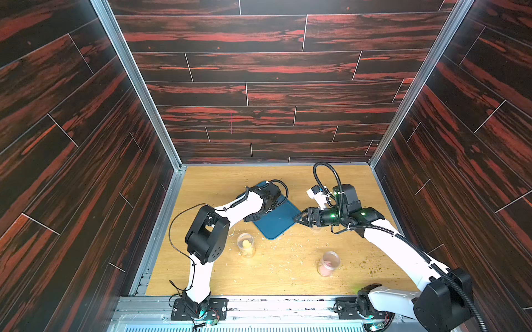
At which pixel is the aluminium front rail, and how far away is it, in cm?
(248, 313), 75.1 cm
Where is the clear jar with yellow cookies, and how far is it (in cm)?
(245, 242), 86.4 cm
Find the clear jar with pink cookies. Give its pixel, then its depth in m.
(327, 267), 0.755 m
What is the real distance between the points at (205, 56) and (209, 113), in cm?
25.2
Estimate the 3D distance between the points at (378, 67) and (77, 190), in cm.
115.2
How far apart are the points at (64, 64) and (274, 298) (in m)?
1.000
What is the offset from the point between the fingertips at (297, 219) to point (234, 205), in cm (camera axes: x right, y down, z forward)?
-21.2, -7.1, -17.4
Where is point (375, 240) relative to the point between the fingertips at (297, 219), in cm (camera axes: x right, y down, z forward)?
16.9, 1.5, -23.3
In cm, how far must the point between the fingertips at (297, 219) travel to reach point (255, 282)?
31.5
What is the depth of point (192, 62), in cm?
81.0
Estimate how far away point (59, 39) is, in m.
0.552
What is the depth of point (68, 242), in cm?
57.1
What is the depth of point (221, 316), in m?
0.733
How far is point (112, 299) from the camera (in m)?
0.741
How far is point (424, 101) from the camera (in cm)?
85.8
